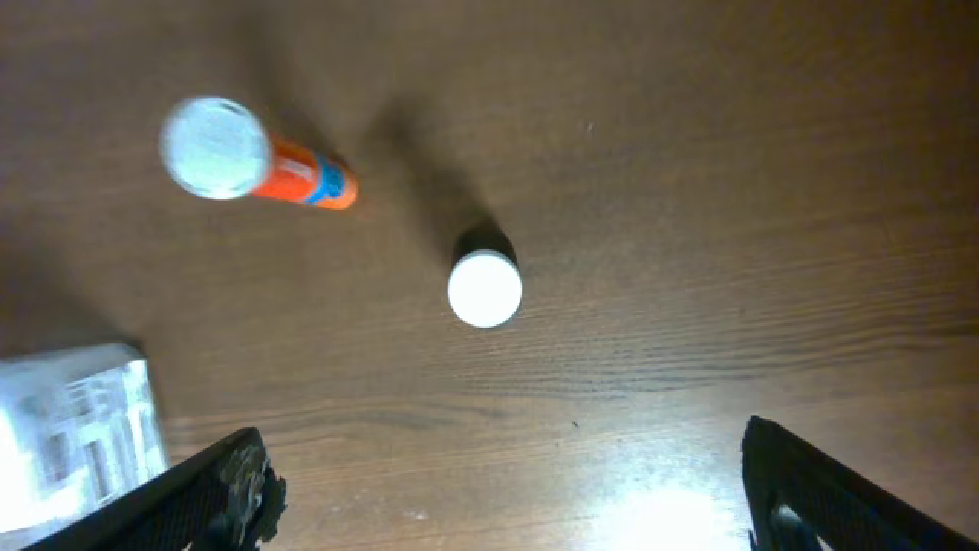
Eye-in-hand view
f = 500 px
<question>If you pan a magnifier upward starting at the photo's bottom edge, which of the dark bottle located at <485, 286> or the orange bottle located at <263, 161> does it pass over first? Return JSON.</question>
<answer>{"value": "the dark bottle"}</answer>
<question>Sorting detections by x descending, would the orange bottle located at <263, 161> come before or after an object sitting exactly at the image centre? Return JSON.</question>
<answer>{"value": "after"}</answer>
